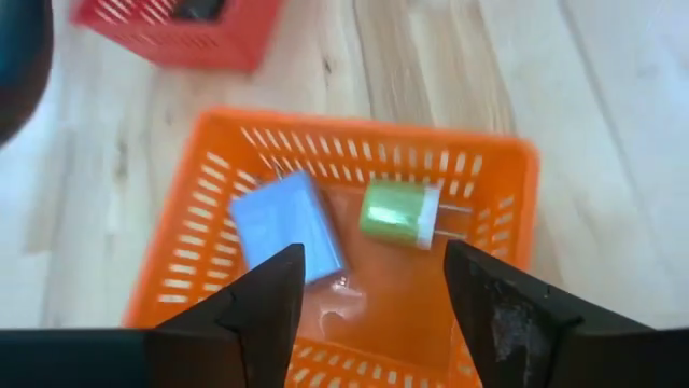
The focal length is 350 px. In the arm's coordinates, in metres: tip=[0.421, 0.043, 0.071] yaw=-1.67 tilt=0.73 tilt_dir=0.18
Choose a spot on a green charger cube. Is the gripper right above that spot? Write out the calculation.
Green charger cube: pixel (397, 211)
Where the gripper would land: (403, 284)
Gap right in the picture ≈ 0.002 m
Gap up in the picture ≈ 0.029 m
Picture right, in the arm's axes = (cos(yaw), sin(yaw)) = (cos(-1.67), sin(-1.67)) = (-0.099, -0.995)
Picture up, in the arm's axes = (-sin(yaw), cos(yaw)) = (0.995, -0.099)
Move = gap right × picture right + gap up × picture up = 0.002 × (-0.099, -0.995) + 0.029 × (0.995, -0.099) = (0.029, -0.005) m
Target = tip + move = (0.421, 0.043) + (0.029, -0.005) = (0.450, 0.038) m
Length of the move = √(0.029² + (-0.005)²) = 0.029 m
Lined up (within 0.02 m)? 0.029 ≥ 0.02, so no
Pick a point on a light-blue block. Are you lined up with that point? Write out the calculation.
Light-blue block: pixel (285, 225)
Where the gripper would land: (403, 284)
Gap right in the picture ≈ -0.053 m
Gap up in the picture ≈ 0.027 m
Picture right, in the arm's axes = (cos(yaw), sin(yaw)) = (cos(-1.67), sin(-1.67)) = (-0.099, -0.995)
Picture up, in the arm's axes = (-sin(yaw), cos(yaw)) = (0.995, -0.099)
Move = gap right × picture right + gap up × picture up = -0.053 × (-0.099, -0.995) + 0.027 × (0.995, -0.099) = (0.032, 0.050) m
Target = tip + move = (0.421, 0.043) + (0.032, 0.050) = (0.453, 0.093) m
Length of the move = √(0.032² + 0.050²) = 0.059 m
Lined up (within 0.02 m)? 0.059 ≥ 0.02, so no
